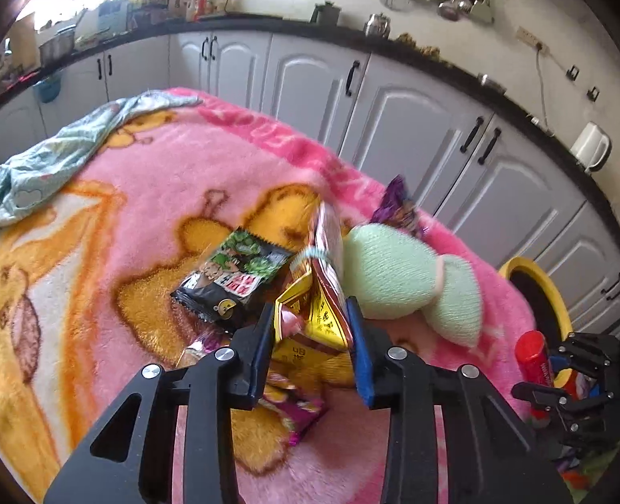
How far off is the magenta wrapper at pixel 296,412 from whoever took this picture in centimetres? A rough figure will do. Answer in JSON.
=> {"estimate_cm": 11}
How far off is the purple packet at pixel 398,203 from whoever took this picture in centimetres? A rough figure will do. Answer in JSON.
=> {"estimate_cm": 19}
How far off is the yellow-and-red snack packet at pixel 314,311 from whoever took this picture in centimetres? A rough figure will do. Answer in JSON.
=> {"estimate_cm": 11}
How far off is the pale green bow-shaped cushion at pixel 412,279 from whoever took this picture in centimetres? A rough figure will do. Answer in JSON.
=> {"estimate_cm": 16}
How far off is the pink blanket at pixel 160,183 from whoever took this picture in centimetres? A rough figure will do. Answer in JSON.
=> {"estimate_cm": 21}
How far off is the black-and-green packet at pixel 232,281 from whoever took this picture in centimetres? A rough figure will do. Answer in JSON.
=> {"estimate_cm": 15}
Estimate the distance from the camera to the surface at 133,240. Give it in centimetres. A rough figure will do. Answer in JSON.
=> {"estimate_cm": 17}
